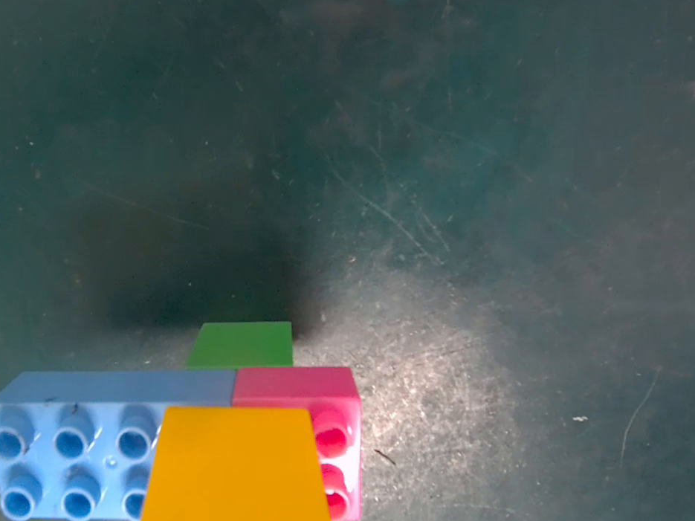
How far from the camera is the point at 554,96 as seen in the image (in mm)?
179

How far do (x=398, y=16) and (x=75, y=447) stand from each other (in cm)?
15.1

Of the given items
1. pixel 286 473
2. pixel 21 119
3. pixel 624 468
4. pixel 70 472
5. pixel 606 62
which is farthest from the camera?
pixel 624 468

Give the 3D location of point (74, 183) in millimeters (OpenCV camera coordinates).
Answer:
(-96, -26, 160)

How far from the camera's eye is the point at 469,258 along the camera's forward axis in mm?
184

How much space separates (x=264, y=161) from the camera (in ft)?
0.553

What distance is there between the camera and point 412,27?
16.9cm

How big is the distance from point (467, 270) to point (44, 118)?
6.03 inches

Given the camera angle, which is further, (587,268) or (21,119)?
(587,268)

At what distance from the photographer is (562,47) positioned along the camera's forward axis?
17.6 centimetres

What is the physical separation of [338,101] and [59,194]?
101 millimetres

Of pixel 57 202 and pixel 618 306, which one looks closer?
pixel 57 202

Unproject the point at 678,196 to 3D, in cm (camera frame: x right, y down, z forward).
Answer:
(9.9, -1.8, 19.0)

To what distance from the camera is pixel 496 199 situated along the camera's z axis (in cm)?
18.2

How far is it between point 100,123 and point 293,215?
2.88 inches

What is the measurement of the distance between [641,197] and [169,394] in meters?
0.158

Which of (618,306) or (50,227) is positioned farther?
(618,306)

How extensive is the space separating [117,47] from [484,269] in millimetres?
141

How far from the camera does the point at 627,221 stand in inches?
7.44

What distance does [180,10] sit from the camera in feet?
0.515

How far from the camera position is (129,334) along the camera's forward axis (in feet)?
0.564

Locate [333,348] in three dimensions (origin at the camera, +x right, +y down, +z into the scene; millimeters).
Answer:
(-6, 29, 183)

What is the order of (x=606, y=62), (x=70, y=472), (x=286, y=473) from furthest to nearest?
(x=606, y=62) > (x=70, y=472) > (x=286, y=473)
